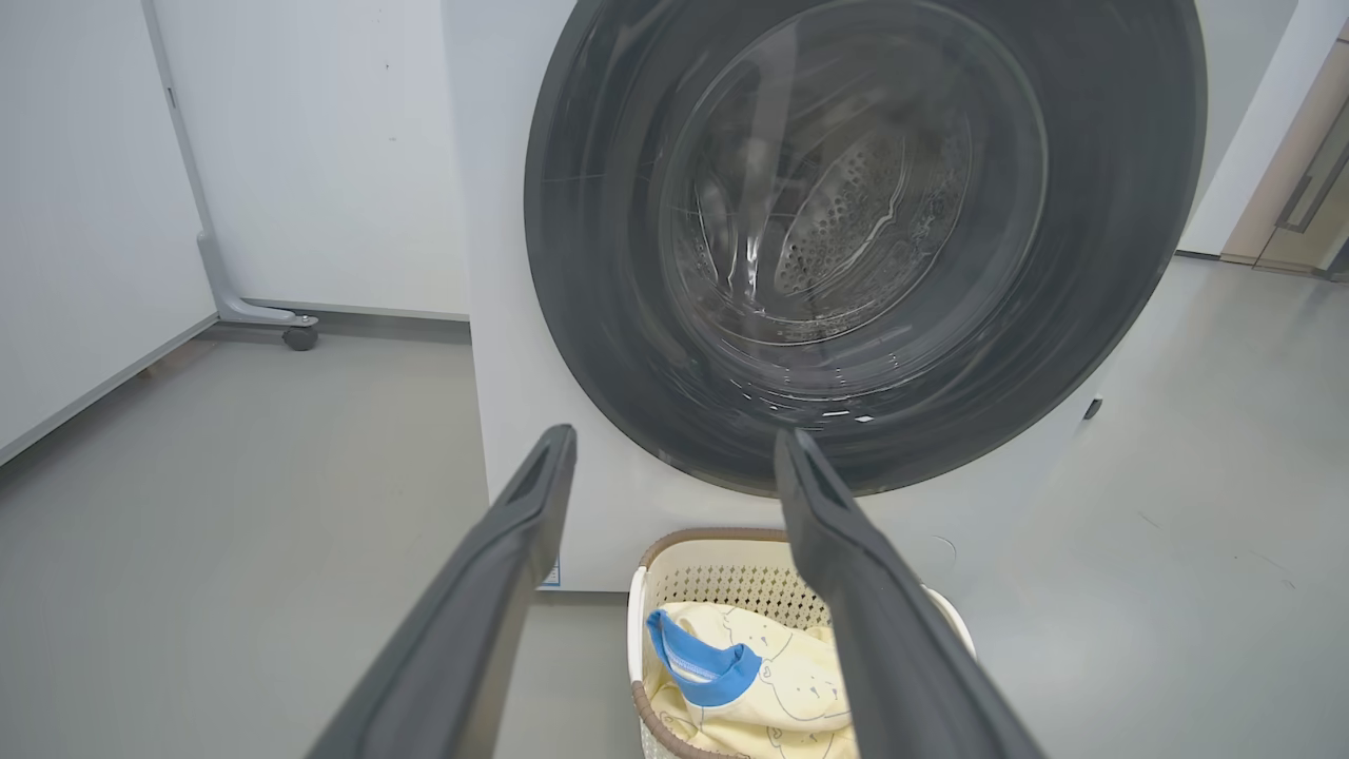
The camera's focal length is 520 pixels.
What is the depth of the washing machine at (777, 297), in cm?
39.4
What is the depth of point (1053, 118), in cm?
34.5
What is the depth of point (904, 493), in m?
0.53
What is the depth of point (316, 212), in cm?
90.9
